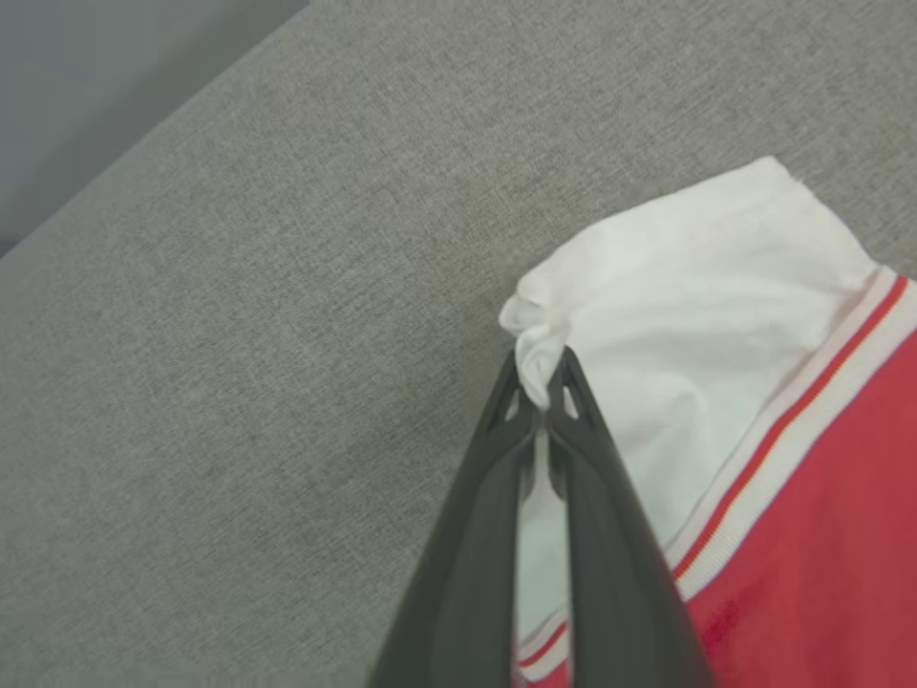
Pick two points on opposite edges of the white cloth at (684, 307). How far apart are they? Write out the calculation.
Actual size ~ 7.0 cm
Opposite edges: (606, 219), (766, 400)
Apparent size = sqrt((766 - 606)**2 + (400 - 219)**2) = 242 px
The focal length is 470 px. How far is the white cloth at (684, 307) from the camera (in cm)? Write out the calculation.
Depth = focal length * actual size / apparent size = 470 * 7.0 / 242 = 13.6 cm
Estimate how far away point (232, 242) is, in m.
0.133
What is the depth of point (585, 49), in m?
0.129
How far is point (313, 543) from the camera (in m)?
0.129
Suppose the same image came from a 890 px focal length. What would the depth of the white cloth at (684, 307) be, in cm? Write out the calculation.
Depth = focal length * actual size / apparent size = 890 * 7.0 / 242 = 25.7 cm
